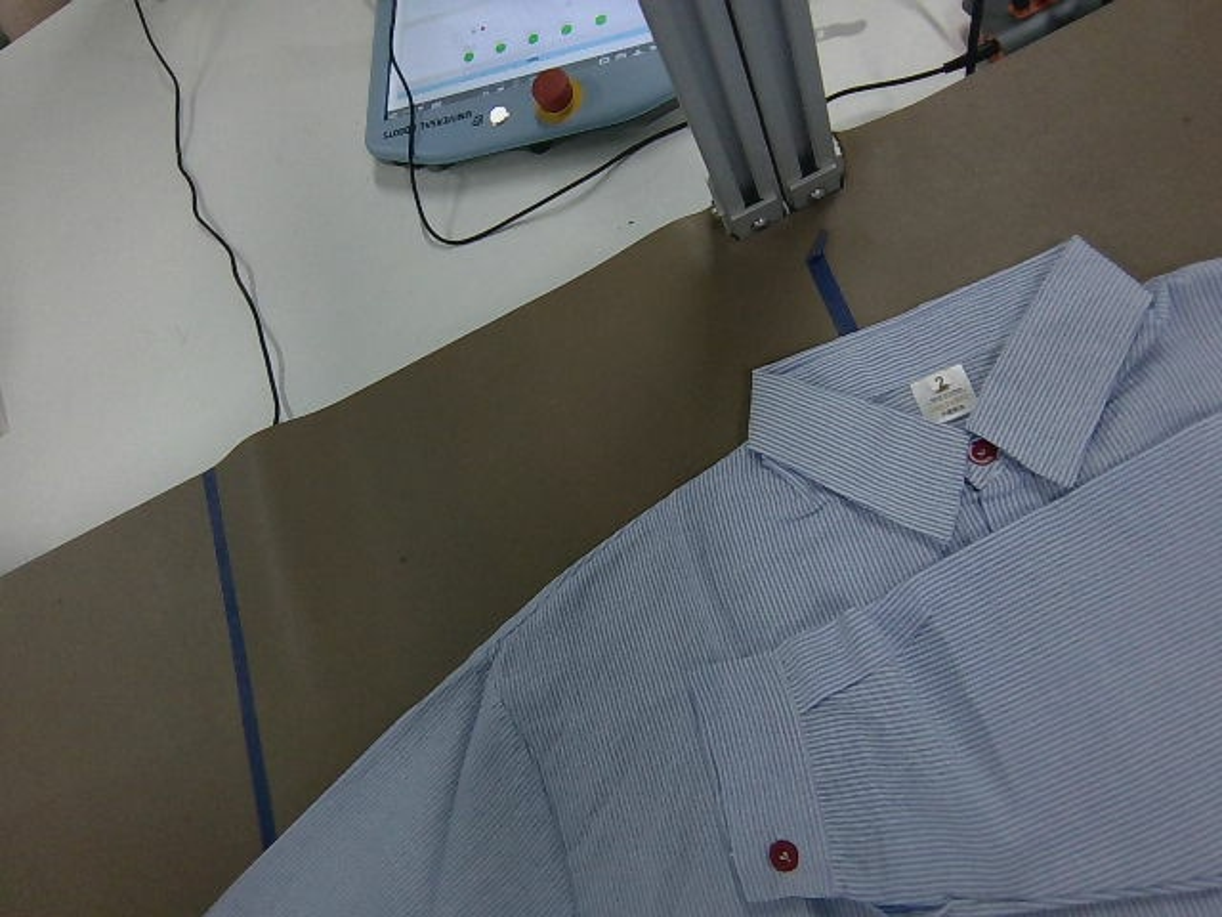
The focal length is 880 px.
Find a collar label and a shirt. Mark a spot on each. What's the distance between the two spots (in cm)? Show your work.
Collar label: at (944, 392), depth ≈ 43.0 cm
Shirt: at (548, 784), depth ≈ 44.4 cm
Offset across the image ≈ 27.5 cm
Depth offset = 44.4 − 43.0 = 1.4 cm
Total distance = √(offset across the image² + depth offset²) = √(27.5² + 1.4²) = 27.5 cm
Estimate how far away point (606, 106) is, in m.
0.636
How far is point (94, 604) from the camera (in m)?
0.578
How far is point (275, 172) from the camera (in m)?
0.779
